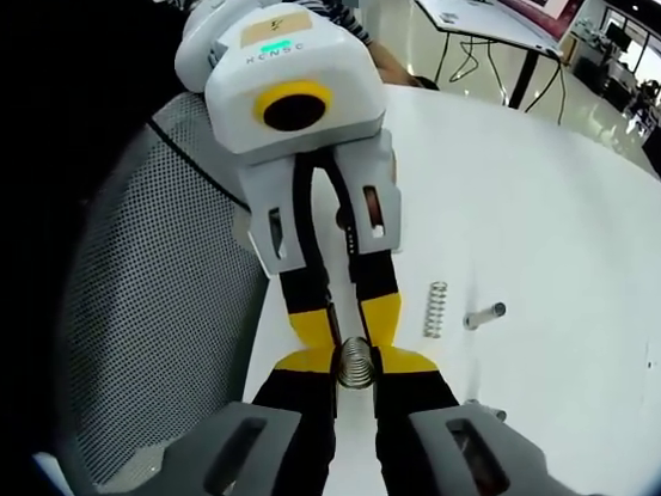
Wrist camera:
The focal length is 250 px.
**Question:** Give a pixel on a pin, and its distance along the optical axis in cm.
**Answer:** 483,314, 17.2 cm

**Question:** Does the photo show a loose spring? Yes or no?
**Answer:** yes

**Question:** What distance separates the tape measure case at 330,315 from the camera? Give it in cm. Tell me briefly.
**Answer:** I can't see the tape measure case here.

**Question:** Find any counter and give the pixel.
**Answer:** 552,230

